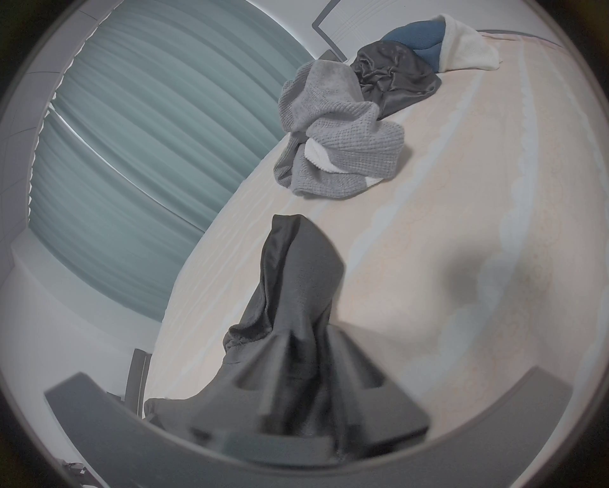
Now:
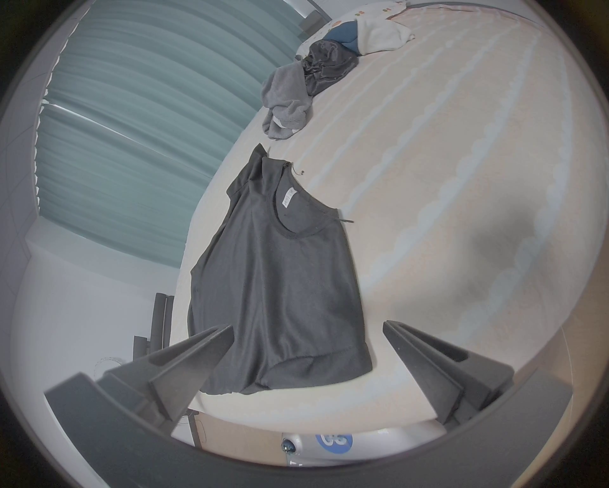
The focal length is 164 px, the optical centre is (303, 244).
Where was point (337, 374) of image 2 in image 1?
out of view
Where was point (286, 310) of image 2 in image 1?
out of view
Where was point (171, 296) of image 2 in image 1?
[150, 354]
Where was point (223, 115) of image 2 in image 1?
[224, 161]
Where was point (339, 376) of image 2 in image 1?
out of view
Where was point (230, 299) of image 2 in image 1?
out of view
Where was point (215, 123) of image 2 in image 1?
[214, 169]
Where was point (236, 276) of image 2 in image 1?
out of view
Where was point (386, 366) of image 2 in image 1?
out of view
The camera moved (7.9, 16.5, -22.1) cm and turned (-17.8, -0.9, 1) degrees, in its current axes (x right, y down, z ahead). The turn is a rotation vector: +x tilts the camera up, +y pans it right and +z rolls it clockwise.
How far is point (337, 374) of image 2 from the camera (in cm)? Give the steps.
In image 1: out of view, so can't triangulate
Depth ≈ 11.4 cm
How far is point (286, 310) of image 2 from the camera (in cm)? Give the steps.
In image 1: out of view, so can't triangulate
Depth ≈ 17.9 cm
